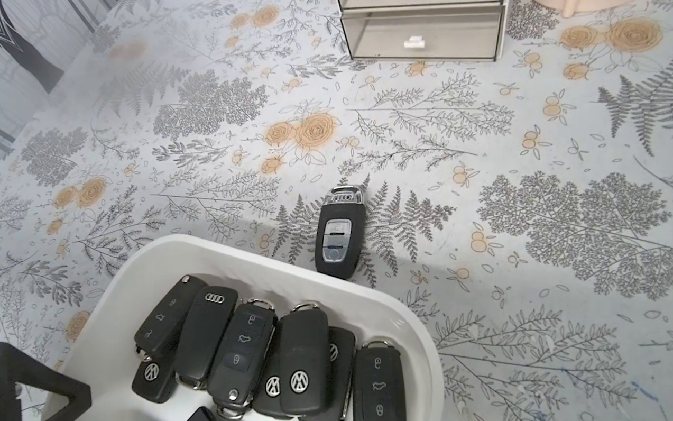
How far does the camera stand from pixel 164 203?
38.5 centimetres

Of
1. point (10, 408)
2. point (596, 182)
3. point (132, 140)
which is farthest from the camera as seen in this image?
point (132, 140)

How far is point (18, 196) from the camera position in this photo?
46.8cm

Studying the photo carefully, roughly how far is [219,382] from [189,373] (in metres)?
0.026

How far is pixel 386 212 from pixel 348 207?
0.109 ft

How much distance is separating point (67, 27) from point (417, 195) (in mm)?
695

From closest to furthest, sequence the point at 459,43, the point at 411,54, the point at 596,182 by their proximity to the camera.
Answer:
the point at 596,182 < the point at 459,43 < the point at 411,54

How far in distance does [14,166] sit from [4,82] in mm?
160

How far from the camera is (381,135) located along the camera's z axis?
1.140ft

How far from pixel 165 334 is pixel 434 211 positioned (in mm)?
230

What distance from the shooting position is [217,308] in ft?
0.870

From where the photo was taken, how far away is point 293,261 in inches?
12.07

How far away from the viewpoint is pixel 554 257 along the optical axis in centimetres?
24.9

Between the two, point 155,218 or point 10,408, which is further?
point 155,218

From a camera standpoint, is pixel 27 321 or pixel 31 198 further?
pixel 31 198

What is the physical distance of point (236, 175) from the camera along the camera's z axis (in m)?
0.376

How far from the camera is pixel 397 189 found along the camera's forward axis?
31.3 centimetres

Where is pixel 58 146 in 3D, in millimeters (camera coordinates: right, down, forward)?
(-378, -78, 496)

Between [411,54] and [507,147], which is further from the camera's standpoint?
[411,54]

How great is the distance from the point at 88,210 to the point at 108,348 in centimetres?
21.1

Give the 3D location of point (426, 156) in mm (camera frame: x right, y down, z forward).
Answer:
(80, -43, 321)

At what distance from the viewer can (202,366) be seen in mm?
246

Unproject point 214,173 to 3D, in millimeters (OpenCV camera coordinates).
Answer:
(-130, -35, 386)
